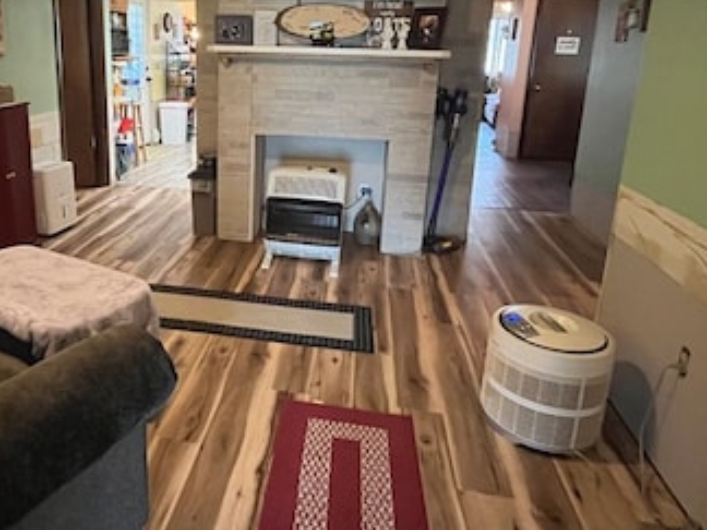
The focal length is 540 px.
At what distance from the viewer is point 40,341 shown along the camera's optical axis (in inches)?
62.2

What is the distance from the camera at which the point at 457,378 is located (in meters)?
2.58

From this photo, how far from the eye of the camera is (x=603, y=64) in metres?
4.54

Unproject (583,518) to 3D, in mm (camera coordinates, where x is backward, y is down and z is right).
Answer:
(-1981, 738, 652)

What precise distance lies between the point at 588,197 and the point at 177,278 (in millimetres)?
3378

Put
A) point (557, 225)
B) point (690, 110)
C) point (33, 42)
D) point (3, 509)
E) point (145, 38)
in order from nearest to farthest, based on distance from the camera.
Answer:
point (3, 509) < point (690, 110) < point (33, 42) < point (557, 225) < point (145, 38)

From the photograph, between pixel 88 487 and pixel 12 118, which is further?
pixel 12 118

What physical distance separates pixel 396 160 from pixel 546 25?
4133mm

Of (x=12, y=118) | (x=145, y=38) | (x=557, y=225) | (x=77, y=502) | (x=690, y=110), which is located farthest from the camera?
(x=145, y=38)

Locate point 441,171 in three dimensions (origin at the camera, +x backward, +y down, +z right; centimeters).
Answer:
(-403, -72, 58)

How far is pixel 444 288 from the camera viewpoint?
3.46 meters

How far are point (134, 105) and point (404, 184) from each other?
3.89 meters

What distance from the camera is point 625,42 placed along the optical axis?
4139 mm

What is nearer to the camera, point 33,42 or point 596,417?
point 596,417

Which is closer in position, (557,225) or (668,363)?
(668,363)

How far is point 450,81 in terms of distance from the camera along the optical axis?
152 inches

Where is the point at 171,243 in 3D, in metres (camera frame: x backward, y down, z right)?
(-3.73, -0.17, -1.35)

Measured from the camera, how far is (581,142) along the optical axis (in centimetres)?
497

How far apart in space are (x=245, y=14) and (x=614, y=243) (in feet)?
8.28

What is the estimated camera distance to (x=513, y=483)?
2.07m

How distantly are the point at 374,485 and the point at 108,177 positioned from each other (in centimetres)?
412

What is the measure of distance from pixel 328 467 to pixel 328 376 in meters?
0.54

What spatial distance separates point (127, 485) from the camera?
1424 mm
